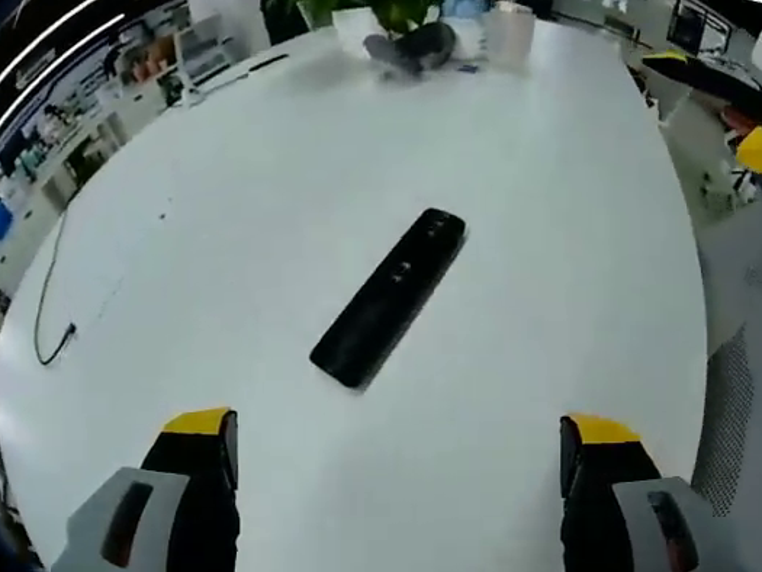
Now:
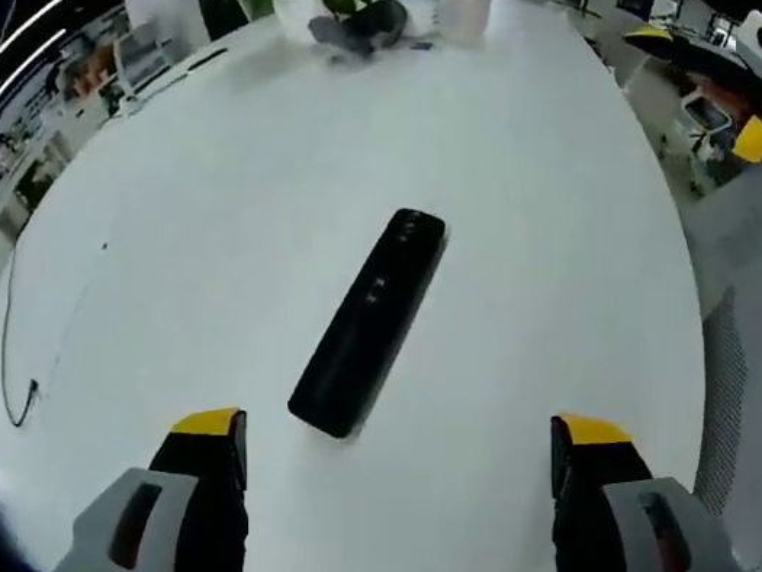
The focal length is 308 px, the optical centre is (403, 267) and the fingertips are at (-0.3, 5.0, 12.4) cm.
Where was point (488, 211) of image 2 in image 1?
[508, 218]
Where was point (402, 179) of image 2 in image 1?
[435, 185]
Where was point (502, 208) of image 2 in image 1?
[522, 217]
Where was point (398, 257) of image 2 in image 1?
[422, 248]
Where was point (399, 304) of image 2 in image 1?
[417, 286]
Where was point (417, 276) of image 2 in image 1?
[435, 265]
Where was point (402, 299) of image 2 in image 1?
[420, 283]
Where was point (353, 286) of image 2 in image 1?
[380, 266]
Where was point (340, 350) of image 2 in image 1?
[362, 315]
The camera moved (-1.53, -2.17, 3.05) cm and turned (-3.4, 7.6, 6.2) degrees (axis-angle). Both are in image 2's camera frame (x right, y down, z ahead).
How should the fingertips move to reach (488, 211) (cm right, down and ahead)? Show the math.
Match in image 1: (508, 218)
Lens distortion: small
With the camera's turn undone = (508, 218) rotated by (3.4, -7.6, -6.2) degrees = (459, 192)
Parallax in x = 459 - 488 = -29 px
Pixels from centre = 459 - 403 = 56 px
Depth = (focal length * move right - pixels from centre * move ahead) / parallax = (308 * (-1.53) - 56 * 3.05) / (-29) = (-471.24 - 170.8) / (-29) = -642.04 / (-29) = 22.1 cm
Right of the camera: about 6.3 cm
Down from the camera: about -4.2 cm
From the fingertips = (right, down, depth) - fingertips = (6.3, -4.2, 22.1) - (-0.3, 5.0, 12.4) = (6.6, -9.2, 9.7) cm
Would the fingertips close on that exact spot? no
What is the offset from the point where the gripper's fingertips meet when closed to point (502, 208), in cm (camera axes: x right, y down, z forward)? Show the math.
Match in image 1: (522, 217)
Lens distortion: small
With the camera's turn undone = (522, 217) rotated by (3.4, -7.6, -6.2) degrees = (472, 190)
Parallax in x = 472 - 502 = -30 px
Pixels from centre = 472 - 403 = 69 px
Depth = (focal length * move right - pixels from centre * move ahead) / parallax = (308 * (-1.53) - 69 * 3.05) / (-30) = (-471.24 - 210.45) / (-30) = -681.69 / (-30) = 22.7 cm
Right of the camera: about 7.7 cm
Down from the camera: about -4.6 cm
From the fingertips = (right, down, depth) - fingertips = (7.7, -4.6, 22.7) - (-0.3, 5.0, 12.4) = (8.0, -9.6, 10.3) cm
Would the fingertips close on that exact spot? no
